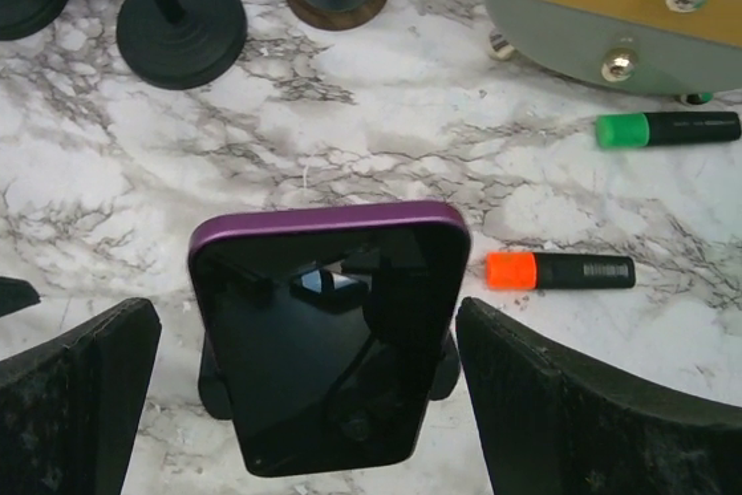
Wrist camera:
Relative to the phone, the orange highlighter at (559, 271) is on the right in the image.
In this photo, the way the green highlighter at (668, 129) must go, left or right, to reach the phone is left.
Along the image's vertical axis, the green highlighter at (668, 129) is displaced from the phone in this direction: up.
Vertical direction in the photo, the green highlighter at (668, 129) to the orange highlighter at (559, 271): down.
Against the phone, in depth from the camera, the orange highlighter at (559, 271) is farther.
